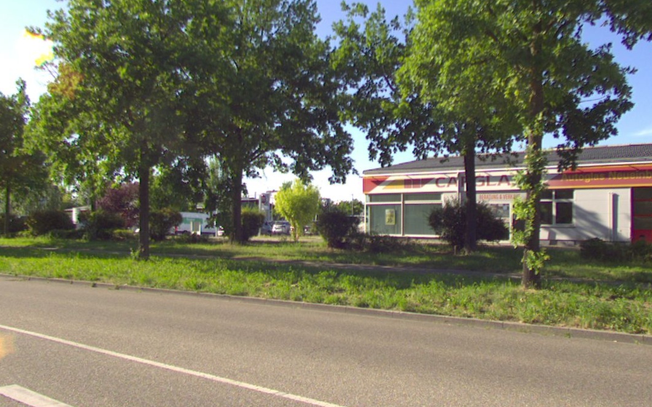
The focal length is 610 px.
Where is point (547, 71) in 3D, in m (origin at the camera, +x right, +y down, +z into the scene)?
(3.91, -2.27, 11.07)

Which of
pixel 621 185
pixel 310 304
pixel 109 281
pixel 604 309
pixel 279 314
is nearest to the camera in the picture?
pixel 604 309

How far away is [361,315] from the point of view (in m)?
11.5

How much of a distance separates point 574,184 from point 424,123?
498 inches

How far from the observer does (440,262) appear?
68.1 feet

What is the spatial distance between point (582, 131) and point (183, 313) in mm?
13530

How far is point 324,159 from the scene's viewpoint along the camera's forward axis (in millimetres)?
26222

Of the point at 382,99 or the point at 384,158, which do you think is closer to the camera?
the point at 382,99

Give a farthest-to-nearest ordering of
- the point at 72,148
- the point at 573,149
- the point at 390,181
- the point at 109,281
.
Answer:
the point at 390,181 > the point at 72,148 > the point at 573,149 > the point at 109,281

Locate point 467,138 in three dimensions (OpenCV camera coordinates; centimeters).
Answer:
(413, -185, 1821)

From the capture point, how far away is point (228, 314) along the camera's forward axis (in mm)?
11359

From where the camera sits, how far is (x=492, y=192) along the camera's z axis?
3286 centimetres

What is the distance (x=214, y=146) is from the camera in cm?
1862

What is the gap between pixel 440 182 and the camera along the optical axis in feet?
113

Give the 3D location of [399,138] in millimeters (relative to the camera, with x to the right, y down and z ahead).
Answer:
(2900, -2496, 24552)

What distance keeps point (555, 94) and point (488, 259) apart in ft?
25.4

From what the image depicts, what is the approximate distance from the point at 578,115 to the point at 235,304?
12.5m

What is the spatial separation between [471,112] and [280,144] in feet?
40.5

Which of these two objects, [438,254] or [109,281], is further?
[438,254]

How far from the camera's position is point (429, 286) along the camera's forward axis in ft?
41.0

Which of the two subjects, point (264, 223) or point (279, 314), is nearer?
point (279, 314)

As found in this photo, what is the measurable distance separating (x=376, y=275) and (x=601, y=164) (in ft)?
59.5

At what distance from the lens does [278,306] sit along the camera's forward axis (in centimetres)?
1261
